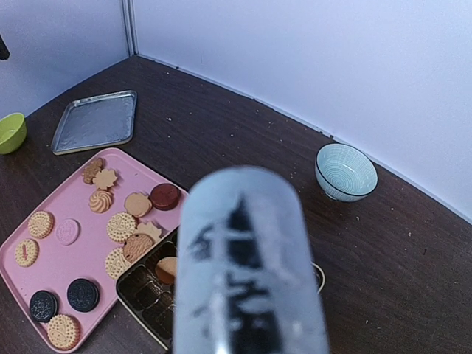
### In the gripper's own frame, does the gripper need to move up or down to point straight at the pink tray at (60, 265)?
down

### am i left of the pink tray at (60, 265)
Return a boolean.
false

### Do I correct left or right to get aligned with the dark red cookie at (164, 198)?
left

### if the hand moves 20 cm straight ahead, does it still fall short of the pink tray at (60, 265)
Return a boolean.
false

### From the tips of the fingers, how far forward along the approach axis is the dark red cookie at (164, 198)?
25.2 cm

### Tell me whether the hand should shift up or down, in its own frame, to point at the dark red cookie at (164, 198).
down

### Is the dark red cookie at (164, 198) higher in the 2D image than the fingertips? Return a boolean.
true

